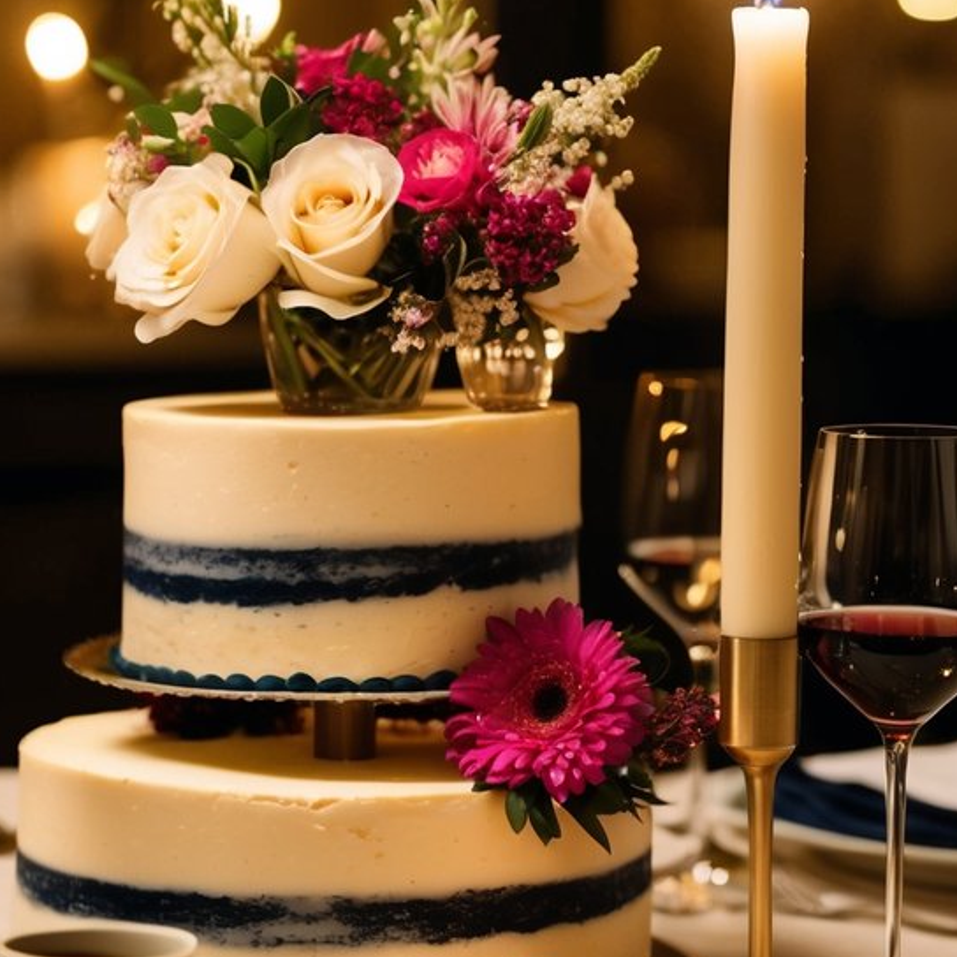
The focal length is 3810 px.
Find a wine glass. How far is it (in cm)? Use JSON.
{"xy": [898, 635], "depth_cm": 132.7}
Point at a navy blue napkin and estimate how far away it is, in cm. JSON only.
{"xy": [869, 815], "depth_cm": 159.8}
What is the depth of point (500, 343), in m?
1.450
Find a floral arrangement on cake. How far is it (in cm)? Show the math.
Location: (356, 180)
Opposite edges: (116, 138), (630, 234)
Apparent span = √((630 − 116)² + (234 − 138)²) = 523 px
True span ≈ 19.4 cm
Depth = focal length × true span / apparent span = 3810 × 19.4 / 523 = 141.3 cm
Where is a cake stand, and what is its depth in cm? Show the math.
Location: (326, 706)
Opposite edges: (65, 664), (442, 715)
Apparent span = √((442 − 65)² + (715 − 664)²) = 380 px
True span ≈ 14.3 cm
Depth = focal length × true span / apparent span = 3810 × 14.3 / 380 = 143.4 cm
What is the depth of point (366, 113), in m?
1.419
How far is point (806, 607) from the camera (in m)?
1.340
